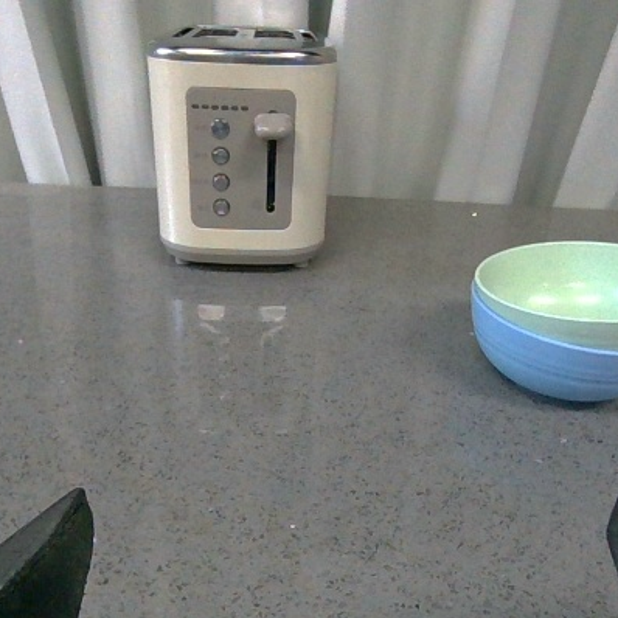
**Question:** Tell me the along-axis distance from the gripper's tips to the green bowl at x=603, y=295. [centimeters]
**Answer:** Looks like 34.8cm.

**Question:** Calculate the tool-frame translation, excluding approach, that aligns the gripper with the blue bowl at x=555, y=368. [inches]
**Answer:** Move 6.1in right and 4.4in down.

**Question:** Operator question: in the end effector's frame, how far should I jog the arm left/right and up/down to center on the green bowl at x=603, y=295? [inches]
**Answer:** Go 8.9in right and 4.1in down.

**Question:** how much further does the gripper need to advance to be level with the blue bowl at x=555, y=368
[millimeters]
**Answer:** Roughly 253mm.

